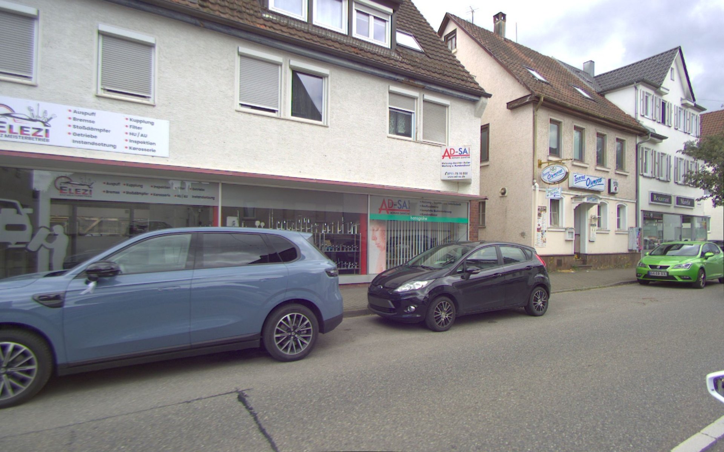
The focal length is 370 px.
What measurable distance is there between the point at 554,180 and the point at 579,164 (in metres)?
2.17

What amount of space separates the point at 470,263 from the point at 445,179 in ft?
15.0

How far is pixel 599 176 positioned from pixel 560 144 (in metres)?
2.77

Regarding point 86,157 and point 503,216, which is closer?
point 86,157

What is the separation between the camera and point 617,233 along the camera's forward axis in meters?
17.4

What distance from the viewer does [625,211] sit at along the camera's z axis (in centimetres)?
1778

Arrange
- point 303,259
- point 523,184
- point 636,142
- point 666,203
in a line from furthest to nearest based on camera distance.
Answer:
point 666,203 → point 636,142 → point 523,184 → point 303,259

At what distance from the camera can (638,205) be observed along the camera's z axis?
18530 millimetres

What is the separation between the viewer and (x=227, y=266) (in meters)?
4.36

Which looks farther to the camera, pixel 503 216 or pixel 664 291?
pixel 503 216

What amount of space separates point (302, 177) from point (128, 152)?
3.51 meters

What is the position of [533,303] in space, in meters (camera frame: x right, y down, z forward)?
(3.36, 1.43, 7.38)

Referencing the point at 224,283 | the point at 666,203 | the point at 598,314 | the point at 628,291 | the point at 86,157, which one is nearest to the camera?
the point at 224,283

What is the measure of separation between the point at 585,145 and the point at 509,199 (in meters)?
4.60

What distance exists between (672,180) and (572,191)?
9.94 metres

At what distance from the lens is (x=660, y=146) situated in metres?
19.7

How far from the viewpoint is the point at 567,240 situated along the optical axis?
50.1 feet

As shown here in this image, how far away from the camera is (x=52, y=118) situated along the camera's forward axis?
6.84 metres

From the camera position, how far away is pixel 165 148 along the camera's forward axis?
7776 mm

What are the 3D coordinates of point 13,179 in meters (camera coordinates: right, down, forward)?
(-9.32, -1.25, 9.84)

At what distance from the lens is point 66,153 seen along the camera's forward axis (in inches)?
271

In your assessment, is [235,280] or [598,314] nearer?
[235,280]

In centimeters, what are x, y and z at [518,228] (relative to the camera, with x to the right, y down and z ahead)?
(595, -2, 1436)
